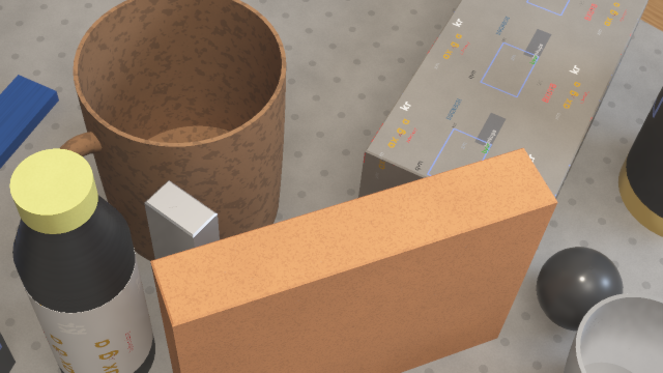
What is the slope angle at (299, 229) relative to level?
0 deg
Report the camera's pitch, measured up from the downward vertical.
35 deg
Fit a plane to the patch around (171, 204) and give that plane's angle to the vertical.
90 deg
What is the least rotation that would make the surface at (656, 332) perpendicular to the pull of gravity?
84 deg
